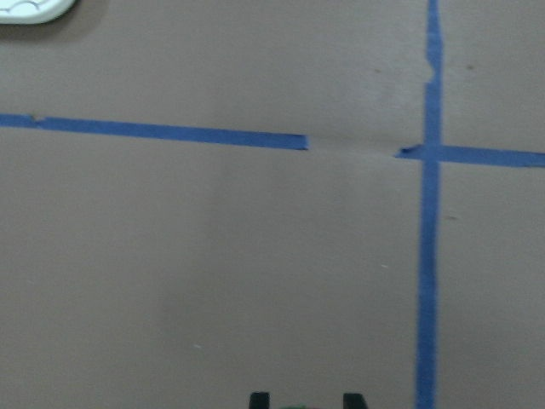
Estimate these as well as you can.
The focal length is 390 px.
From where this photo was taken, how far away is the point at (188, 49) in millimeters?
283
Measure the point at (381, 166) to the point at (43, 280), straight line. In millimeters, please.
230
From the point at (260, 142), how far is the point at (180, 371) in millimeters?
149
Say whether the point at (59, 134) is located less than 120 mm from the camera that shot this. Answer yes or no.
No
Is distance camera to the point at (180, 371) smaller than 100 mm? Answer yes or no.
No
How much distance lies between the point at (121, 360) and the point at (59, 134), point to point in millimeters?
165
